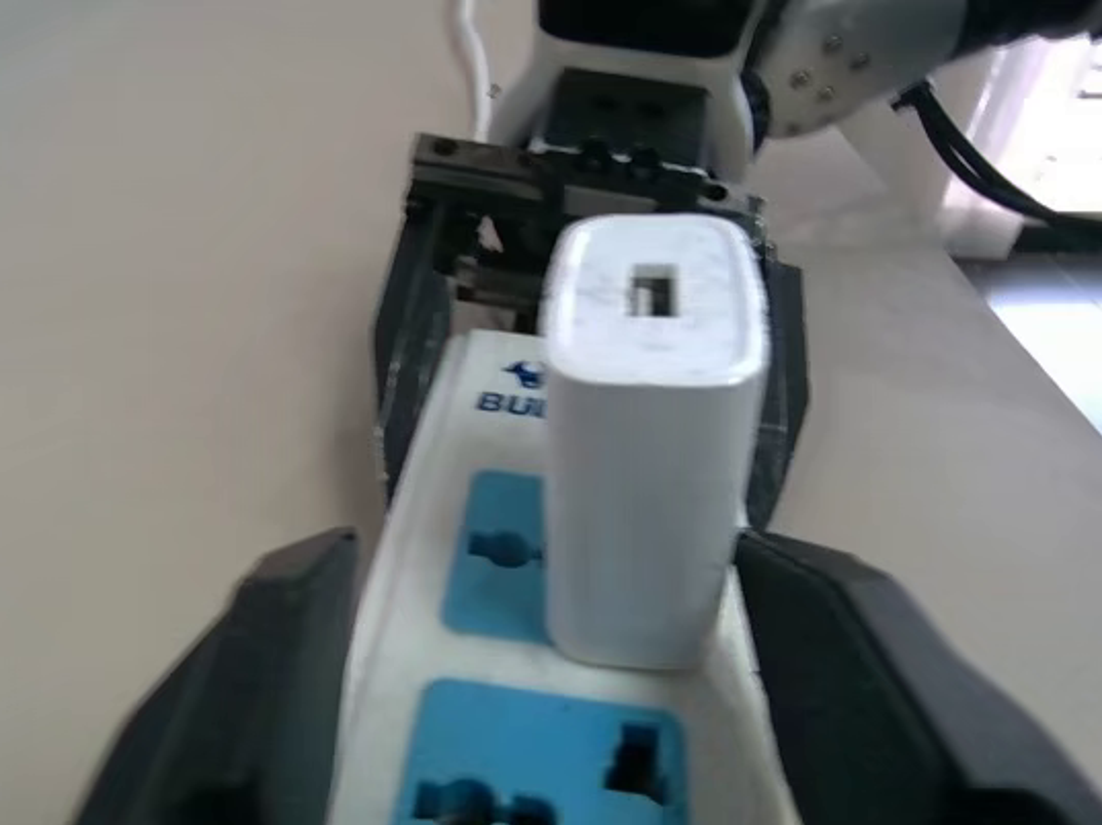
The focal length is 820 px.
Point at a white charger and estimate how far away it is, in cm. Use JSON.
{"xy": [655, 298], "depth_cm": 9.8}
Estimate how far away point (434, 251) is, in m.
0.173
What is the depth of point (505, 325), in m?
0.207
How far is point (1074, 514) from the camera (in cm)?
18.4
